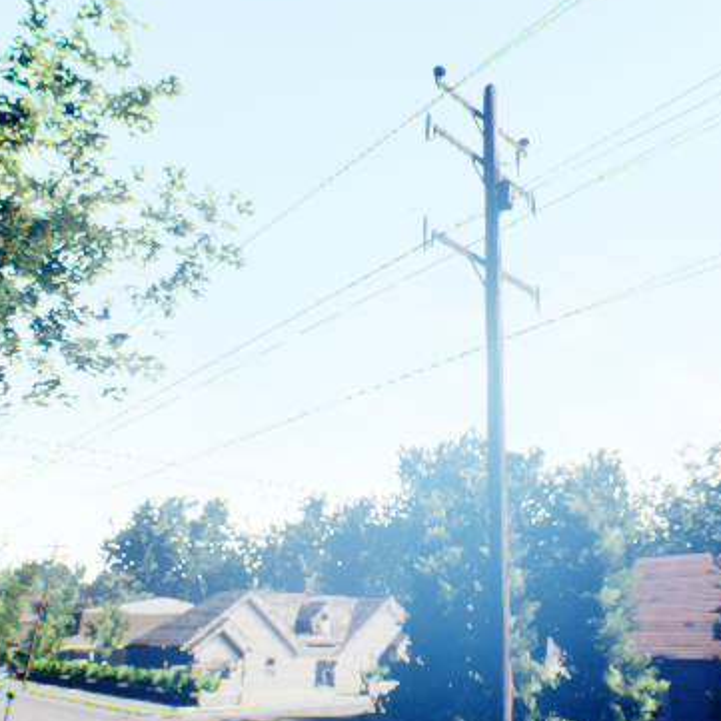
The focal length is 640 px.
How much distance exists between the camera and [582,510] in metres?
23.2

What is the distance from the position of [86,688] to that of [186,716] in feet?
74.6

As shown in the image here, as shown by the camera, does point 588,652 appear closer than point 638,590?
Yes

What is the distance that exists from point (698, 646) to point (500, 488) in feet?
66.3

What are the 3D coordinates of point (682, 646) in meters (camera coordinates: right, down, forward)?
(12.20, 10.86, 22.04)

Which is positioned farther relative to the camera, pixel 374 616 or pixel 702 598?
pixel 374 616

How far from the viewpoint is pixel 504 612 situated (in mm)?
6709

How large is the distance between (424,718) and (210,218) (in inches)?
904

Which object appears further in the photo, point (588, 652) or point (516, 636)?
point (516, 636)

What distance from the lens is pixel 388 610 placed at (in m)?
62.6

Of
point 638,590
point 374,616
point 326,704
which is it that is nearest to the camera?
point 638,590

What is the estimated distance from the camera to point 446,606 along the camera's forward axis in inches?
1113

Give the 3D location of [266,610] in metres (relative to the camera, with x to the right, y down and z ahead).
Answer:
(-7.36, 21.34, 55.26)

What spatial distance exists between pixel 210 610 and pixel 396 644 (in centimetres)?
1781

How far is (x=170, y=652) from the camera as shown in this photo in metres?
51.9

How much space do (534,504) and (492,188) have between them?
2692cm

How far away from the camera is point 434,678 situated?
2643cm

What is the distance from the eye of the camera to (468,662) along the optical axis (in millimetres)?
28463

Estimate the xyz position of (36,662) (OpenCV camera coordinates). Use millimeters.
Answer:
(-30828, 29984, 67838)

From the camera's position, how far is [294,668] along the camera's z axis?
181 ft

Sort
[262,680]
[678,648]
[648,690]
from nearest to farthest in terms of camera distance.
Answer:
1. [648,690]
2. [678,648]
3. [262,680]

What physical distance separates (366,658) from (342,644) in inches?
128

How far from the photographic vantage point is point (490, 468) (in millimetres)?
7389
